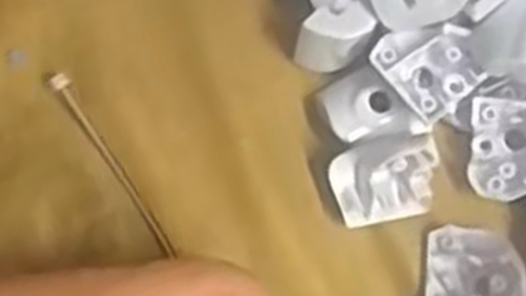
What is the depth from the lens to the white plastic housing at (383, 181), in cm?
33.1
